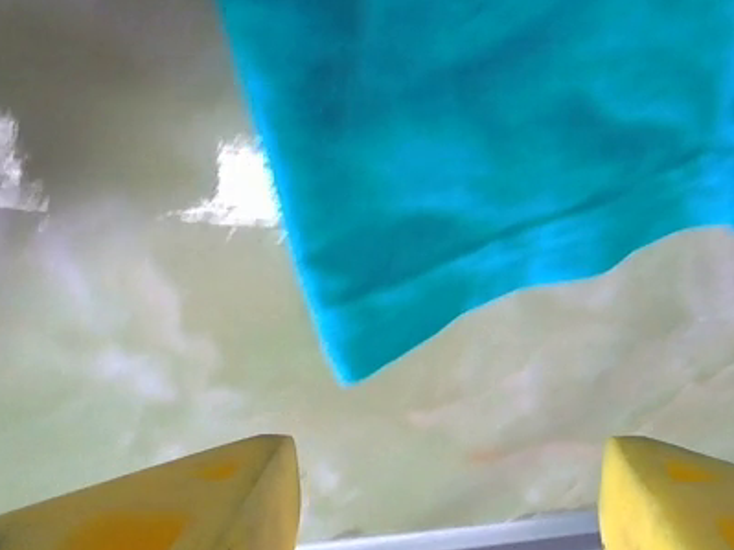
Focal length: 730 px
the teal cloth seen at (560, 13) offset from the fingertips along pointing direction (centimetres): 6.4
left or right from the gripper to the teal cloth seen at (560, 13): right
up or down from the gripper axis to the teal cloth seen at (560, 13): up
